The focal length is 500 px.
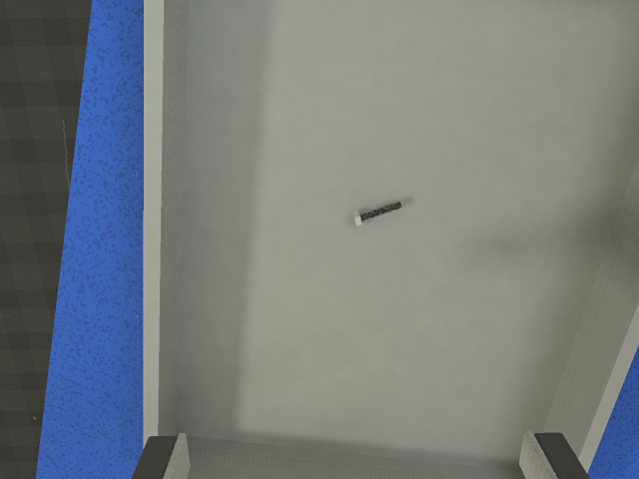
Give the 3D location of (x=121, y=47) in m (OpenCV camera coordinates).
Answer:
(-0.083, -0.081, 0.210)

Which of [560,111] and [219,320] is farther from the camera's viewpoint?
[219,320]

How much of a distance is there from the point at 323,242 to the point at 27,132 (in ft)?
0.466

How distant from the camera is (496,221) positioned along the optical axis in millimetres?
231

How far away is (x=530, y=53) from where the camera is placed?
0.206 meters

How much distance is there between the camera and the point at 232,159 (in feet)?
0.731

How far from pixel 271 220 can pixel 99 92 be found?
9.2cm

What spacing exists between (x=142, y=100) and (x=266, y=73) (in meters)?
0.056

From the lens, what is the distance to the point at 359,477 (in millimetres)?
264

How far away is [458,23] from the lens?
7.97 inches

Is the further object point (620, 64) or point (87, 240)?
point (87, 240)

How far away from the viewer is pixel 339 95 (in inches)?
8.38

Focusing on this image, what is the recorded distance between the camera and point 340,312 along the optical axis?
24.9 centimetres

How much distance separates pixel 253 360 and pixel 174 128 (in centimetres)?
12.4

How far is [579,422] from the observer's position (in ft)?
0.787

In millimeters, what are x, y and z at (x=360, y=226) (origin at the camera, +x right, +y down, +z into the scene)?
(19, -6, 233)

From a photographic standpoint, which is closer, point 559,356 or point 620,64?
point 620,64
